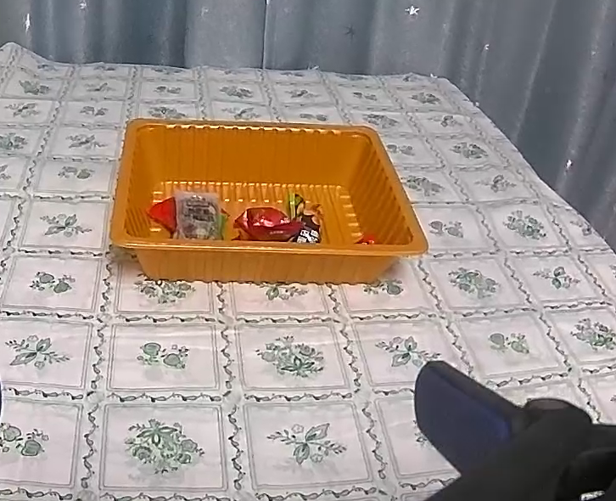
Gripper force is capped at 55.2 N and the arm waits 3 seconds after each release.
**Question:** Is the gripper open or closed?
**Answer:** It looks open

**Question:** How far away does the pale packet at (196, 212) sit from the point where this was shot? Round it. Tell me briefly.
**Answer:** That's 23 inches.

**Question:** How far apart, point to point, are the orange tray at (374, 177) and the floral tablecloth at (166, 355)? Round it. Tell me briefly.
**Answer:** The distance is about 12 inches.

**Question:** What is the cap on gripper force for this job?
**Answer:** 55.2 N

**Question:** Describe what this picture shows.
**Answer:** An orange plastic tray holding a few small wrapped items sits on a table with a green and white floral cloth, with a curtain behind it and part of a dark gripper at the lower right.

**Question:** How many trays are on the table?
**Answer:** There is one tray on the table.

